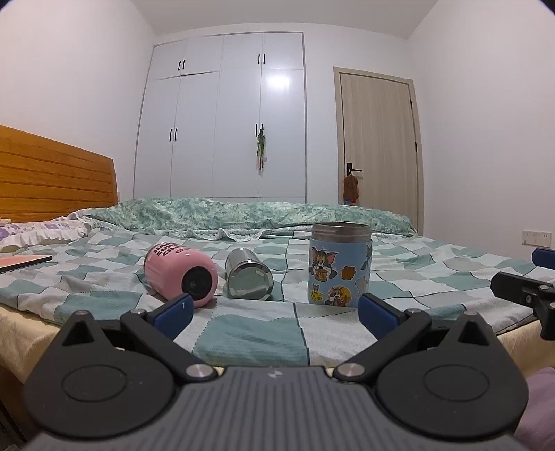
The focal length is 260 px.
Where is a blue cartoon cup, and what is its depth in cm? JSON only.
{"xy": [340, 265], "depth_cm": 28.8}
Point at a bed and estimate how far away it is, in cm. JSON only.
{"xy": [243, 333], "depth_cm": 23.6}
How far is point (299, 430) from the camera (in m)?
0.037
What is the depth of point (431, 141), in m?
2.115
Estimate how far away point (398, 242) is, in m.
0.922
